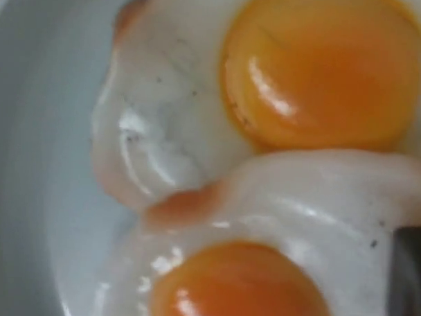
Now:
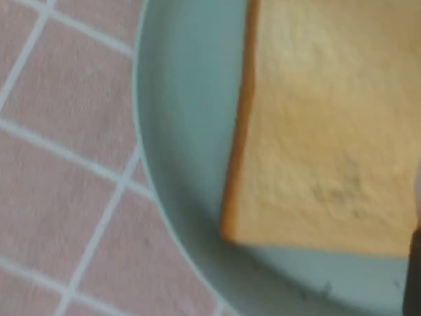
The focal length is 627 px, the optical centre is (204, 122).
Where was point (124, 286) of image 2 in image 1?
out of view
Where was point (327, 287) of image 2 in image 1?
out of view
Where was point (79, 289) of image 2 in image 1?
out of view
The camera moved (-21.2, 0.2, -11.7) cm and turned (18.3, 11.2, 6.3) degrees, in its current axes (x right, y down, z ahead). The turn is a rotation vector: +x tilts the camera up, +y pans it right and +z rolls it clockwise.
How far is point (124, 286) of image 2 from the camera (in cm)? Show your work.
In image 1: out of view, so can't triangulate
Depth: about 21.6 cm
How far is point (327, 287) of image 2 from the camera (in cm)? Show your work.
In image 1: out of view, so can't triangulate
Depth: about 22.2 cm
